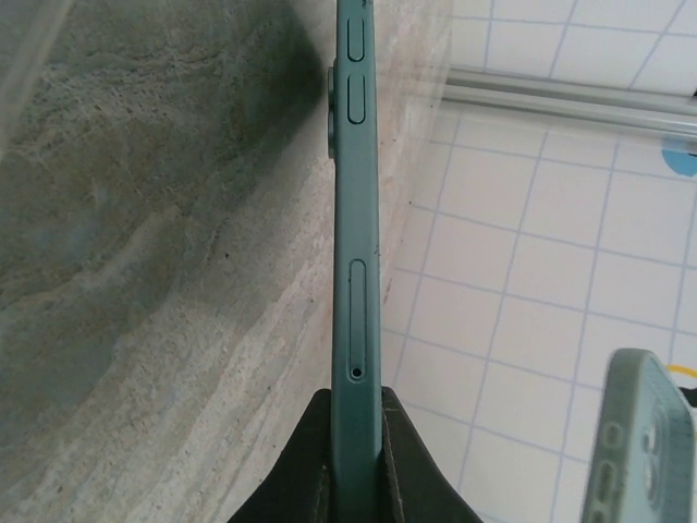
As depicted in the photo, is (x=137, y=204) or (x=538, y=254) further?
(x=538, y=254)

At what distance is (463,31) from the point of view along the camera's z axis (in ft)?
1.45

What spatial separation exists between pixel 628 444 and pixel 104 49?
0.557 ft

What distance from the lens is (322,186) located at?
0.586 ft

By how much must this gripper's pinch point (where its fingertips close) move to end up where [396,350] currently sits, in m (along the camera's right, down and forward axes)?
(0.053, 0.061, 0.369)

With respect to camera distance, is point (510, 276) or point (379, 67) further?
point (510, 276)

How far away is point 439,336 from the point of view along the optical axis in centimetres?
46.0

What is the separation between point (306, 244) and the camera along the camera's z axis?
0.18 metres

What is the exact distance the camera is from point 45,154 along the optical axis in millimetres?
64

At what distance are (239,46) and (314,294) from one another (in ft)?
0.39

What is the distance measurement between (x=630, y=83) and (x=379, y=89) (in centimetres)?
37.1

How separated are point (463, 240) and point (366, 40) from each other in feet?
1.35

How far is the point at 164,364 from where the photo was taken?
104mm

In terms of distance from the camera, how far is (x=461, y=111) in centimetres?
51.2

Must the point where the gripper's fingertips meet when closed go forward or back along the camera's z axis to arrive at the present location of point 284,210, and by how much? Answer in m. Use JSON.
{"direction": "forward", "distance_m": 0.053}

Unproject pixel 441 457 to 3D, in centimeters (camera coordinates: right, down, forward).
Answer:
(9.6, 19.6, 43.2)

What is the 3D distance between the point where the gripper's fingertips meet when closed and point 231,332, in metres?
0.05

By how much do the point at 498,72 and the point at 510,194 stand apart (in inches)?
5.54

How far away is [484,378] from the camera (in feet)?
1.45

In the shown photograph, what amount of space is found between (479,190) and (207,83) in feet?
1.44

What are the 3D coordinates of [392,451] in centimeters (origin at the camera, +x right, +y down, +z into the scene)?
(0.7, 2.9, 6.5)

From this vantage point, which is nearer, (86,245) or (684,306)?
(86,245)

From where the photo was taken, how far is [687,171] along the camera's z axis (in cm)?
45.1

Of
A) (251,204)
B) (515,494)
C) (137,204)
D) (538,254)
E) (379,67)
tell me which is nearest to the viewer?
(137,204)

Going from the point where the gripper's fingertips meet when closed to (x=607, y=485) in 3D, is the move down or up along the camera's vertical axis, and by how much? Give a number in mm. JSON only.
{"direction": "down", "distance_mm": 35}

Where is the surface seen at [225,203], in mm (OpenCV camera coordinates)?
(-32, -16, 113)

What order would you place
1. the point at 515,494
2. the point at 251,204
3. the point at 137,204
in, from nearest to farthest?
the point at 137,204 < the point at 251,204 < the point at 515,494
